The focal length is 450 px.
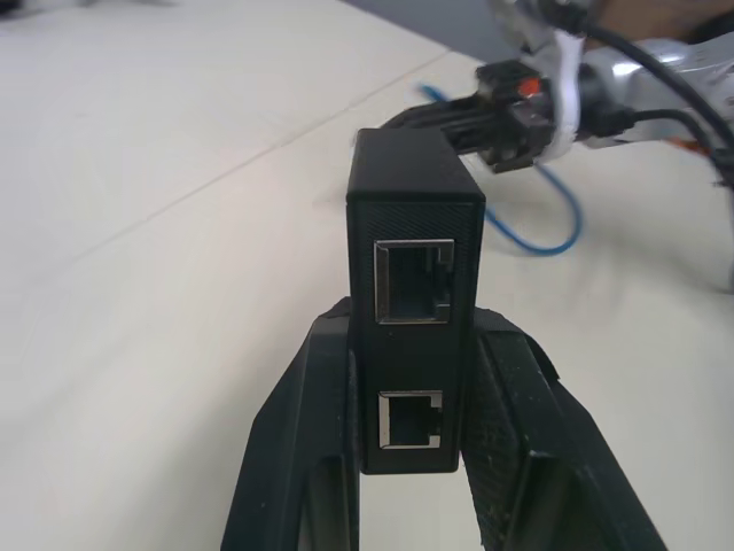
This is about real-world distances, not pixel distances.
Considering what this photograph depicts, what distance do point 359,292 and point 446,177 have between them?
0.024 meters

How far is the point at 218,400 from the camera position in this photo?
21.0 cm

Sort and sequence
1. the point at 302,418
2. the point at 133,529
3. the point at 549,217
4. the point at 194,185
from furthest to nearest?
the point at 549,217, the point at 194,185, the point at 133,529, the point at 302,418

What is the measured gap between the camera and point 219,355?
225 mm

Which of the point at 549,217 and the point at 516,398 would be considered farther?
the point at 549,217

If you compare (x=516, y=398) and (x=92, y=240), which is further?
(x=92, y=240)

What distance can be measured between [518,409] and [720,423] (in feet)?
0.992

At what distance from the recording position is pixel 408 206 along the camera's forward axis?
6.9 cm

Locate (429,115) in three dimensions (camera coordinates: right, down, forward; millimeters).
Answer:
(40, -104, 289)

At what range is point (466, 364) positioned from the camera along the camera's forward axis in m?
0.076

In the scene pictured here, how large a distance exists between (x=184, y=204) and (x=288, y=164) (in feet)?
0.302

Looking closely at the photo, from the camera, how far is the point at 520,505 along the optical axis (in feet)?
0.202

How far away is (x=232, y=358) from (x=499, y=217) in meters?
0.246

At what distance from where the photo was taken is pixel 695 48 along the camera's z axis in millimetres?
276

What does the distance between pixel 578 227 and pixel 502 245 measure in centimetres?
8.9

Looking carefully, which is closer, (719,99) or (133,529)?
(133,529)

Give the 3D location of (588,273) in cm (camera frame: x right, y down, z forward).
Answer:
(17.2, -0.3, 34.9)

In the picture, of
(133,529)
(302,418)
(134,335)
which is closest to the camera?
(302,418)

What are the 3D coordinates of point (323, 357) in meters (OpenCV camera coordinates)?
(-0.007, 0.013, 0.072)

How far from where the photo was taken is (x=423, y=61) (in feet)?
1.923

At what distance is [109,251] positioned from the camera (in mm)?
253

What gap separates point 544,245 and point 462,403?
313 mm

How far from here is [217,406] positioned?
20.7 centimetres
